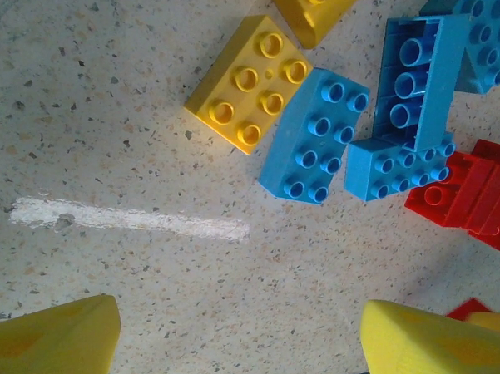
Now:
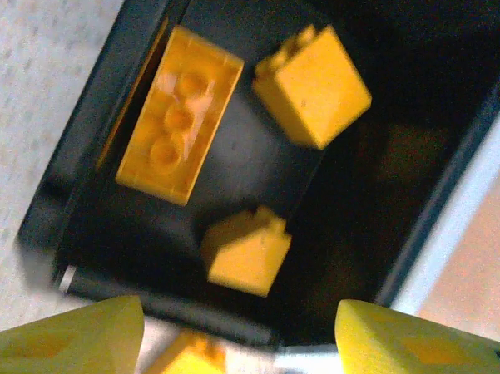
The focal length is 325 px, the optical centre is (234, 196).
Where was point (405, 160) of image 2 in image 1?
out of view
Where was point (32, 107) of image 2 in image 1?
out of view
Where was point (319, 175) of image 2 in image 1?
out of view
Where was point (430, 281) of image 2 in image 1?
out of view
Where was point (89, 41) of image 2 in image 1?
out of view
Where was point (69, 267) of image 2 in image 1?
out of view
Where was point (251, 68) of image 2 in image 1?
out of view
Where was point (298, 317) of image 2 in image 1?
out of view
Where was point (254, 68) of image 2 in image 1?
out of view
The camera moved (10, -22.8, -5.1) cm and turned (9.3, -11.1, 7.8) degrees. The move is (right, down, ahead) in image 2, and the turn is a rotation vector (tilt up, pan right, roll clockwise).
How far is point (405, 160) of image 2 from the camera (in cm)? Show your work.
In image 1: out of view, so can't triangulate
Estimated depth ≈ 13.0 cm
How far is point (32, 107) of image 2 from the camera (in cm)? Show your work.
In image 1: out of view, so can't triangulate
Estimated depth ≈ 14.2 cm
